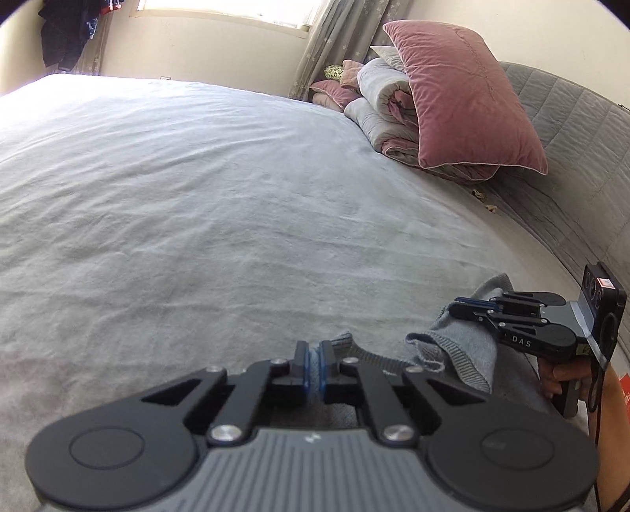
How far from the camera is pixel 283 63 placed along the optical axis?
180.4 cm

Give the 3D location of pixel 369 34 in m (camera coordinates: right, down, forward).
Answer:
(0.431, -1.852, 1.647)

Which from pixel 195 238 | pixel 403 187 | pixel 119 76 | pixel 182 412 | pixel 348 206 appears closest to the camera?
pixel 182 412

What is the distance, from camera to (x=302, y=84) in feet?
5.975

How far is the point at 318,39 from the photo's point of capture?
63.12 inches

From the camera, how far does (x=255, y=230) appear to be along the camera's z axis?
303mm

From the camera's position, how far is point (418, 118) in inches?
27.61

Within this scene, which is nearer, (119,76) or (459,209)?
(459,209)

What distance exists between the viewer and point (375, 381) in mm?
87

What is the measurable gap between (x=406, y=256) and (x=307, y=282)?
168 millimetres

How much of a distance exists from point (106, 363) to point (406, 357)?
0.751ft

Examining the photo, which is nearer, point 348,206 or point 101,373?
point 101,373

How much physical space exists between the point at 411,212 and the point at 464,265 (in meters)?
0.142

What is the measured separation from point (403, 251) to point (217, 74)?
2197 millimetres

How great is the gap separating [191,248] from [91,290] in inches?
3.98

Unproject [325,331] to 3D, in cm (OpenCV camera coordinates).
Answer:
(1.0, 4.4, 23.3)

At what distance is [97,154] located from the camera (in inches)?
12.86

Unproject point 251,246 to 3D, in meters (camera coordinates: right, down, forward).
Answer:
(-0.060, -0.030, 0.283)

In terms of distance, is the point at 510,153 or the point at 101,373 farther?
the point at 510,153

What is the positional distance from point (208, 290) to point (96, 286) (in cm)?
9.5

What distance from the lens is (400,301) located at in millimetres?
296

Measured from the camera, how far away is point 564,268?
62.2cm

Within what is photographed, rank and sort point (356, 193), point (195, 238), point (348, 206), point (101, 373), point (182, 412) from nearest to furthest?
1. point (182, 412)
2. point (101, 373)
3. point (195, 238)
4. point (348, 206)
5. point (356, 193)
